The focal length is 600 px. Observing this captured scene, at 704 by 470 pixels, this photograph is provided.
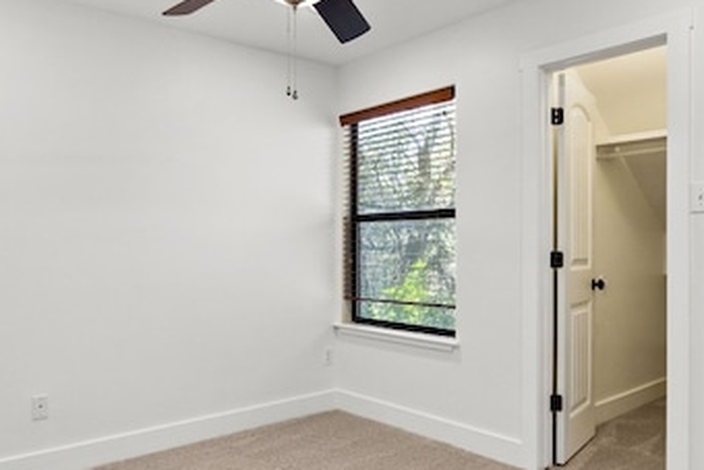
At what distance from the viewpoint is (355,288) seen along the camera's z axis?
4298 mm

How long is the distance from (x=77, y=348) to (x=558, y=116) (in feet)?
9.16

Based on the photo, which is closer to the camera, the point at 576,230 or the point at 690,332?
the point at 690,332

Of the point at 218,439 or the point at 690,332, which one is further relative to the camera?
the point at 218,439

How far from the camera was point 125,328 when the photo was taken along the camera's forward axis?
3.33 m

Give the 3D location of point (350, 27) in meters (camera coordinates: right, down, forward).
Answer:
(0.00, -0.74, 2.20)

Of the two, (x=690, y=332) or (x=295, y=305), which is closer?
(x=690, y=332)

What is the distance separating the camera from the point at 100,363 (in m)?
3.24

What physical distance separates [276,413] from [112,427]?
40.9 inches

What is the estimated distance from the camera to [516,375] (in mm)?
3140

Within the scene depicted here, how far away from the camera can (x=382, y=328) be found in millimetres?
4015

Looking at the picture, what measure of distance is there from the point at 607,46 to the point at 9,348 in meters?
3.19

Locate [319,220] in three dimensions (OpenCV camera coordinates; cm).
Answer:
(-22, -9, 421)

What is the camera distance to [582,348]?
3.39 meters

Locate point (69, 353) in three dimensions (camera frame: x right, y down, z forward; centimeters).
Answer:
(-148, 63, 314)

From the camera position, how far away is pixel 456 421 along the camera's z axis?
343 cm

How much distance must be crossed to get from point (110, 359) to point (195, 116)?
4.85 ft

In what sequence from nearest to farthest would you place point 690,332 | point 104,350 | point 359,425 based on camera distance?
point 690,332, point 104,350, point 359,425

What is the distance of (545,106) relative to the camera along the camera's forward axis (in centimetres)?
307

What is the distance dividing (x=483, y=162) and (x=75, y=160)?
218cm

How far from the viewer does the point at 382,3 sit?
320 centimetres

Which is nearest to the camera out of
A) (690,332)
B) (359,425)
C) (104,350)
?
(690,332)

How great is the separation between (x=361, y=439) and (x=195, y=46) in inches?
100
